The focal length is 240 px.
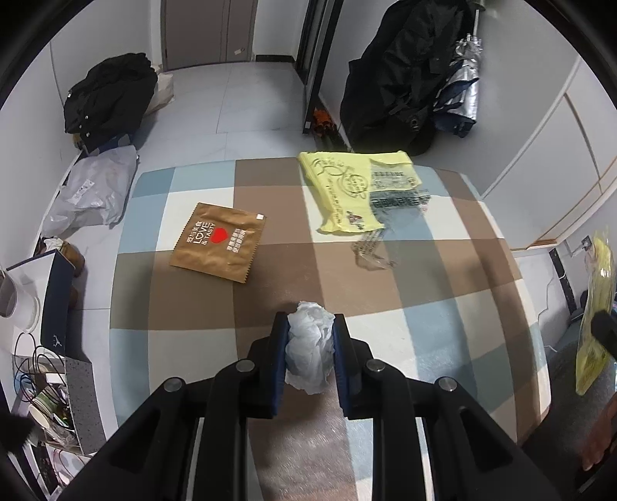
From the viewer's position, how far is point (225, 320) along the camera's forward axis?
0.146m

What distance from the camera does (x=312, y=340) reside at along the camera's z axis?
3.78 inches

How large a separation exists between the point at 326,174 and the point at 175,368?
19.6 cm

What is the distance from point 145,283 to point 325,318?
0.433 feet

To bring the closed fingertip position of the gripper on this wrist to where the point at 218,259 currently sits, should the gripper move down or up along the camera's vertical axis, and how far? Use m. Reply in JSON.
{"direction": "up", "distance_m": 0.037}

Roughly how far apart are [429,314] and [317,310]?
0.385 ft

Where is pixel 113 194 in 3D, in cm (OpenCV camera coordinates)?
(-61.7, -21.9, 54.2)

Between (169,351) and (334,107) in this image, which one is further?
(334,107)

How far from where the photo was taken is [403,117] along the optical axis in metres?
0.350

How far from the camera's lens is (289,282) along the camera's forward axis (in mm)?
167

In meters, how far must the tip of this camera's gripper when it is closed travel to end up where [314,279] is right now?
0.047

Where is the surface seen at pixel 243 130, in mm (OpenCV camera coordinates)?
(-288, -592, 919)

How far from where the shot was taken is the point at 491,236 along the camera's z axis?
0.780ft

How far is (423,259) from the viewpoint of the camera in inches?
7.90

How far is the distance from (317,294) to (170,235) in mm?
123

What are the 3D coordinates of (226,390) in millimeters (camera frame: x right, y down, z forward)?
(-25, 39, 62)

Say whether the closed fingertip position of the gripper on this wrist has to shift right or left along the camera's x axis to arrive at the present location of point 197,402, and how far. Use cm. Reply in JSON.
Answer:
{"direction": "left", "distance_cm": 3.5}

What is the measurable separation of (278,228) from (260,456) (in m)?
0.166

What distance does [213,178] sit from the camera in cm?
19.9

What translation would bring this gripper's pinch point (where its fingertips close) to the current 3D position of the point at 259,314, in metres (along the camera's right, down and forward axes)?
(-0.032, -0.001, 0.022)

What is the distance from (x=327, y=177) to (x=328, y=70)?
1.060 metres

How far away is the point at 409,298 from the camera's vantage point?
0.179 m

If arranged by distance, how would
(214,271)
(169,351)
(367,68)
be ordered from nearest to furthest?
(169,351)
(214,271)
(367,68)

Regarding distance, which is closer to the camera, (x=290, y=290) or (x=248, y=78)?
(x=290, y=290)

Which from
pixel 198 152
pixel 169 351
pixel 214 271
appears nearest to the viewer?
pixel 169 351

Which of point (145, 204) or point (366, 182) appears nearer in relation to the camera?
point (145, 204)

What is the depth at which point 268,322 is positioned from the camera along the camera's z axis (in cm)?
15.1
